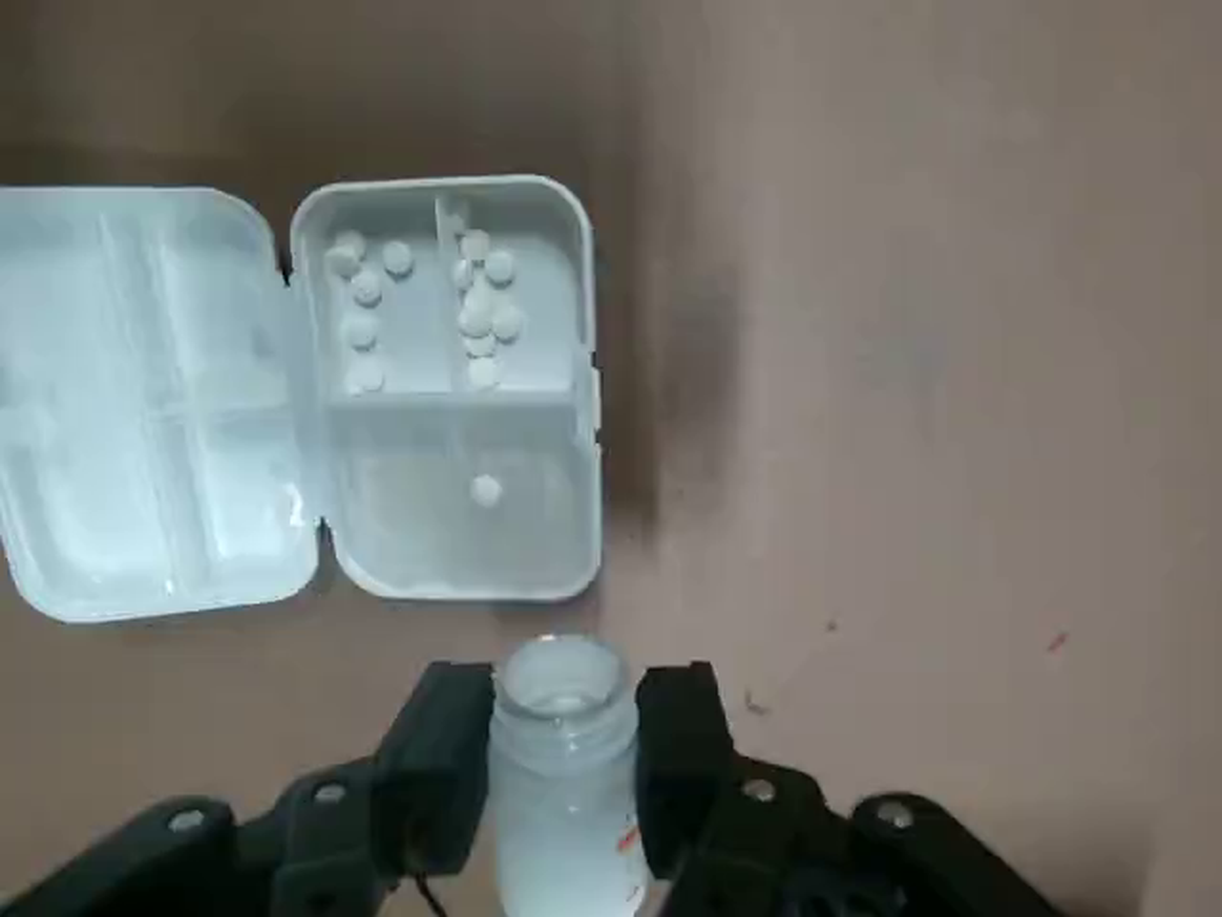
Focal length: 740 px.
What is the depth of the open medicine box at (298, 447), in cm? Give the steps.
True size ~ 9.8 cm
Opposite edges: (293, 218), (302, 584)
Apparent size = sqrt((302 - 293)**2 + (584 - 218)**2) = 366 px
Depth = focal length * true size / apparent size = 740 * 9.8 / 366 = 19.8 cm
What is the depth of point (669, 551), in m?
0.228
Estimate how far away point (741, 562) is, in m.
0.230
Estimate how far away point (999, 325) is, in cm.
21.1
